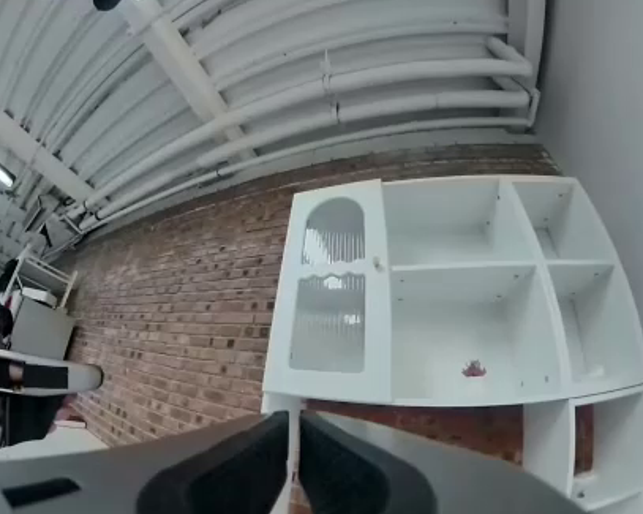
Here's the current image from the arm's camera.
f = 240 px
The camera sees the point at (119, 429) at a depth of 84 centimeters.
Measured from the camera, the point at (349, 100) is 125 centimeters away.
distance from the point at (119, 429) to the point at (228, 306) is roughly 100 centimeters
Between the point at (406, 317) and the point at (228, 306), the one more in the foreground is the point at (406, 317).
